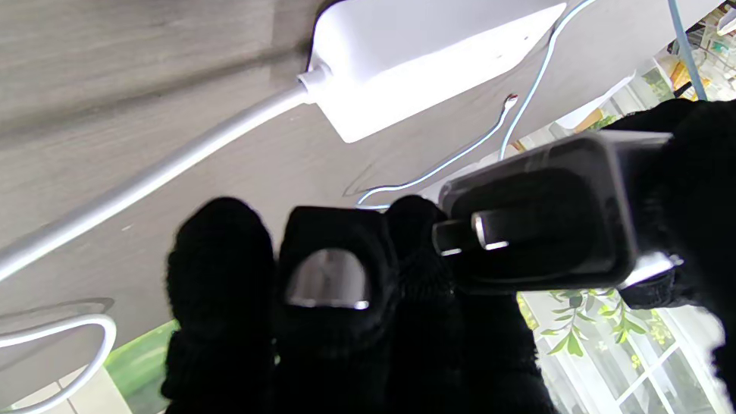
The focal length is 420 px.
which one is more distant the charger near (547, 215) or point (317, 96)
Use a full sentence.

Of the pair the charger near (547, 215) and point (317, 96), the one farther out is point (317, 96).

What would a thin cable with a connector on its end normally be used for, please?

It is normally used to charge or connect electronic devices.

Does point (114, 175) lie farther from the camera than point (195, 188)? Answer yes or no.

no

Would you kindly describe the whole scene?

Black, fabric-like fingers are in front of a greyish surface, with a dark object with metal prongs held at the right. A white box with a thick white cord and a thin light-blue cable lie on the surface. Green leaf shapes and a bright, window-like area are visible in the background.

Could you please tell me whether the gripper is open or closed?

Partly closed, around an object

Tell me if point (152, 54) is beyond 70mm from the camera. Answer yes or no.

yes

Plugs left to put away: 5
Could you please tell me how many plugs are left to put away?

There are 5 plugs left to put away.

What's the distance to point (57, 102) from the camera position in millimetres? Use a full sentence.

From the viewpoint of this photo, point (57, 102) is 123mm away.

